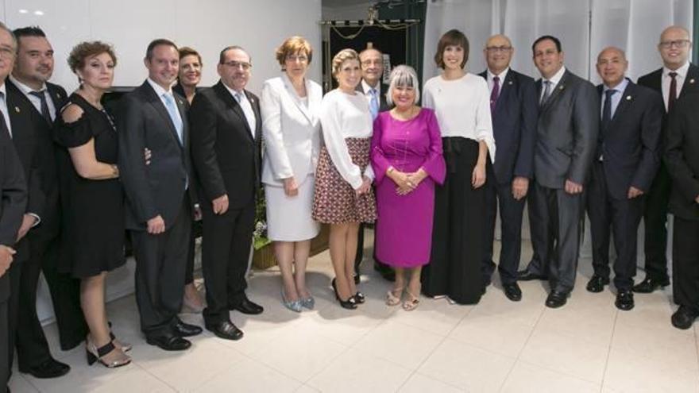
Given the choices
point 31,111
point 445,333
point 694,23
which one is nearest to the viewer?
point 31,111

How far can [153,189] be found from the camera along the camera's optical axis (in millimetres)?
2320

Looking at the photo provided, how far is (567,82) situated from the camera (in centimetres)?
297

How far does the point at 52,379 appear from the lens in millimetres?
2285

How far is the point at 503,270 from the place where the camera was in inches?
131

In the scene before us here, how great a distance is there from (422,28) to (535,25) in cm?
133

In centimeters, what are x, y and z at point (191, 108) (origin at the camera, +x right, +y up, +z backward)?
(-84, 47, -252)

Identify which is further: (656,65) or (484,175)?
(656,65)

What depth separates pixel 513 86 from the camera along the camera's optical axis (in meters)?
3.10

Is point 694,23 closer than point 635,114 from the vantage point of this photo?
No

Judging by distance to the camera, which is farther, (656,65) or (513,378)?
(656,65)

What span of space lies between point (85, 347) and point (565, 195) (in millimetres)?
3001

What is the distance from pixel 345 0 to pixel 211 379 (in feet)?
16.1

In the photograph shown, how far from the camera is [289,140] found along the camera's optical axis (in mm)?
2783

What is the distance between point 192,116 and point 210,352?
127 cm

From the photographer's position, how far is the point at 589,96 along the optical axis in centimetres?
294

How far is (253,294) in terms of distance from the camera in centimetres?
332

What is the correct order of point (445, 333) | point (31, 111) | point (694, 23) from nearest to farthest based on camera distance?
point (31, 111)
point (445, 333)
point (694, 23)

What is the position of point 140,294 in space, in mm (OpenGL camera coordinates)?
(-1104, -517, -2488)

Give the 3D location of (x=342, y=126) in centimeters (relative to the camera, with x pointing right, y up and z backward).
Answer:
(-4, 41, -277)

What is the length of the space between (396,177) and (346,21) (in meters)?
2.63

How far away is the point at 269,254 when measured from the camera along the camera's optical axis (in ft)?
12.7

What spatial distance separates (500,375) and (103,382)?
192cm
